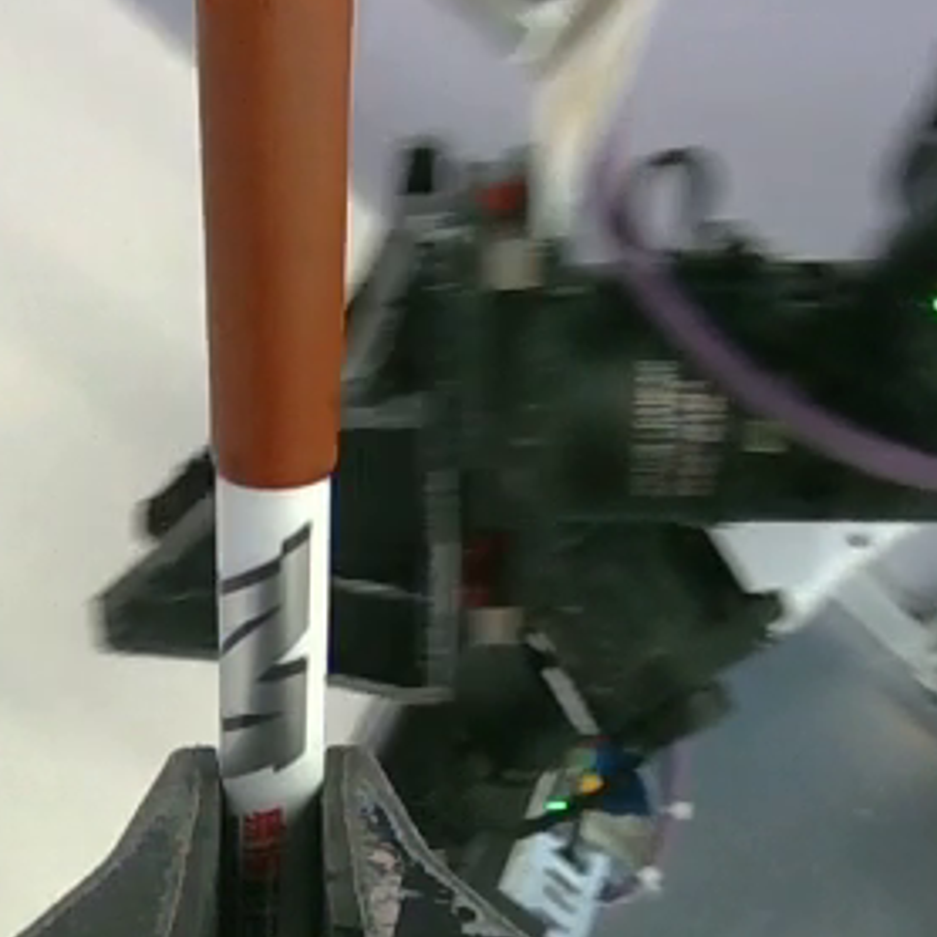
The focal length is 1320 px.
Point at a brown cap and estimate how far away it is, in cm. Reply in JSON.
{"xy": [278, 8], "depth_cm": 9.5}
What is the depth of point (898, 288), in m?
0.218
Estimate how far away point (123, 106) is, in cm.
64.5
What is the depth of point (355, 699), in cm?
55.6
